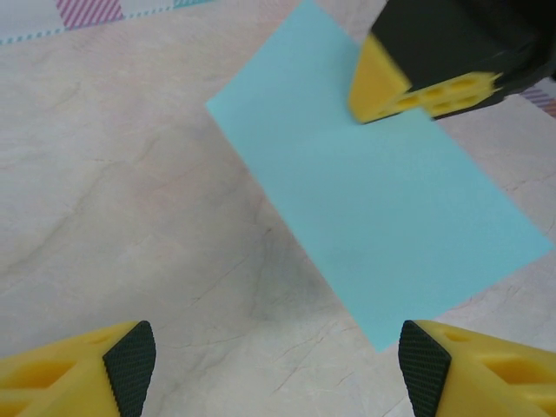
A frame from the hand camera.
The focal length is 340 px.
required lateral move for the paper located at (408, 230)	right
TCP to the paper located at (408, 230) along tool axis (cm)	8.2
